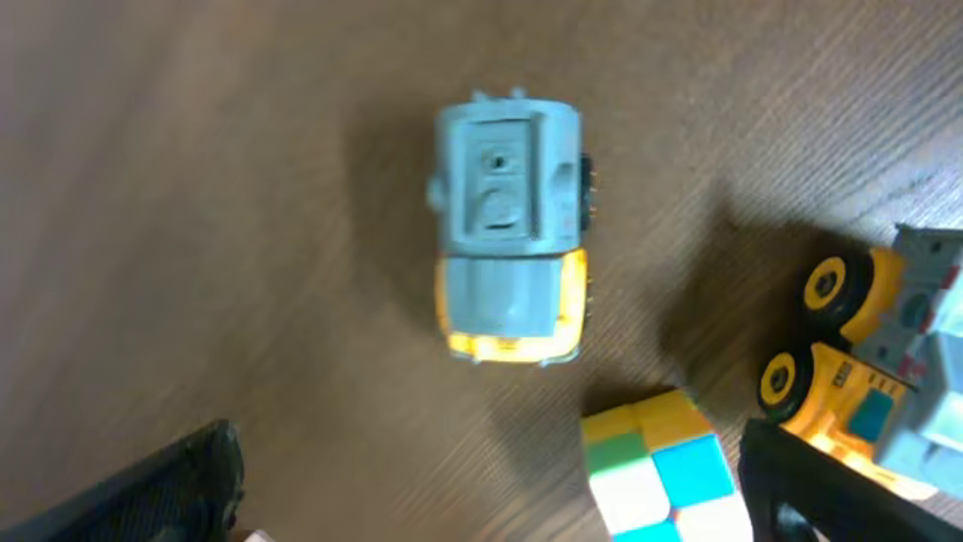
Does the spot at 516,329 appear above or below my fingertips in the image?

Above

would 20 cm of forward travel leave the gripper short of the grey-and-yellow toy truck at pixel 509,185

Nope

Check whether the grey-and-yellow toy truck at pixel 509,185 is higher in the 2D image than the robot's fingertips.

Yep

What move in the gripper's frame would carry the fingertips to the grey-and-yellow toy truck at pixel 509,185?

Right by 1.0 cm, up by 3.1 cm, forward by 7.9 cm

